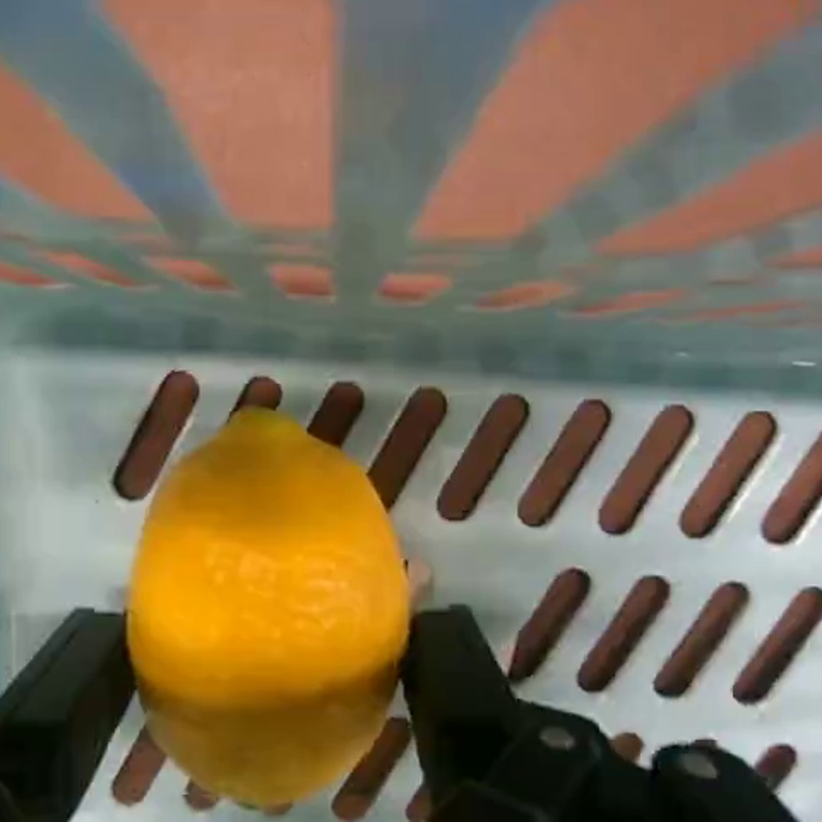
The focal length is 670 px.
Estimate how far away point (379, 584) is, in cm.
11.9
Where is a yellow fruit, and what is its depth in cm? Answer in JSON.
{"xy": [268, 586], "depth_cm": 11.1}
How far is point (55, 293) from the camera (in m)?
0.161
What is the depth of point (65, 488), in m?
0.178
